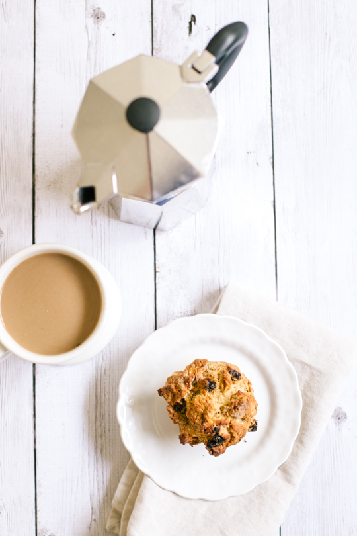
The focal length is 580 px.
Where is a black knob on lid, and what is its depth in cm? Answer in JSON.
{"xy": [143, 114], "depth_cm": 39.6}
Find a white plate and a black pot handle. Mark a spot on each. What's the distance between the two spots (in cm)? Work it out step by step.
White plate: pixel (164, 433), depth ≈ 52.7 cm
Black pot handle: pixel (226, 49), depth ≈ 40.5 cm
Difference in the image plane ≈ 30.8 cm
Depth difference = 52.7 − 40.5 = 12.2 cm
Distance = √(difference in the image plane² + depth difference²) = √(30.8² + 12.2²) = 33.1 cm
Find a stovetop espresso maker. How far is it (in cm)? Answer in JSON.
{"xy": [153, 134], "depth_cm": 40.2}
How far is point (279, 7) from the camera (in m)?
0.59
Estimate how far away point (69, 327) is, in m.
0.51
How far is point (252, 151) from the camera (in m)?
0.58
